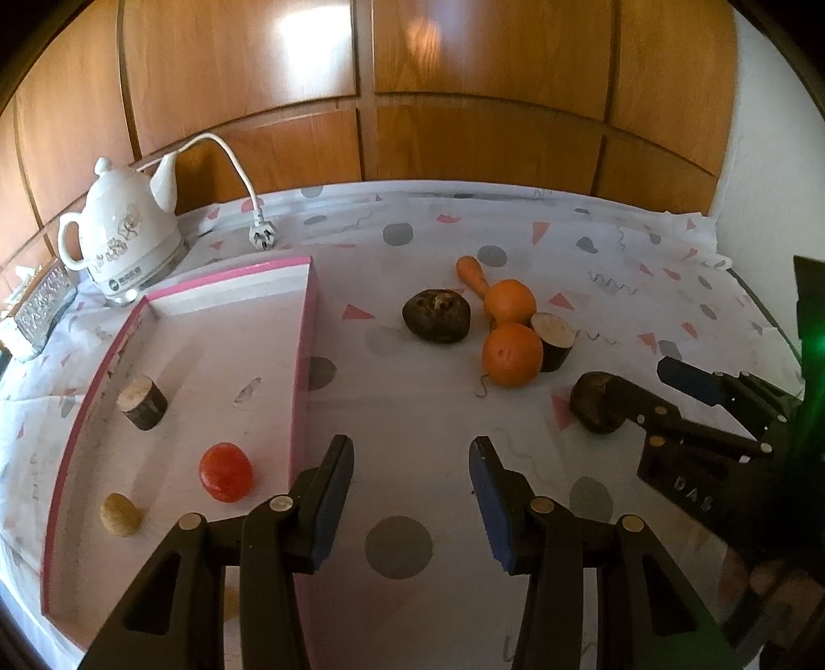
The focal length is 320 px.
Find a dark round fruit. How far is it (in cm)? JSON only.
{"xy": [435, 314], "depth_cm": 21.3}
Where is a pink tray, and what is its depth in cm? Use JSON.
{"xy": [301, 362], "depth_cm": 17.1}
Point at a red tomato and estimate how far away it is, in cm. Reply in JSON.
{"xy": [225, 471], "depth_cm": 12.4}
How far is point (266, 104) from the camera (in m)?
0.296
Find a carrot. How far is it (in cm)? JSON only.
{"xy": [472, 269], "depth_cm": 27.0}
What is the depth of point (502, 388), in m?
0.196
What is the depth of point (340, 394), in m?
0.189
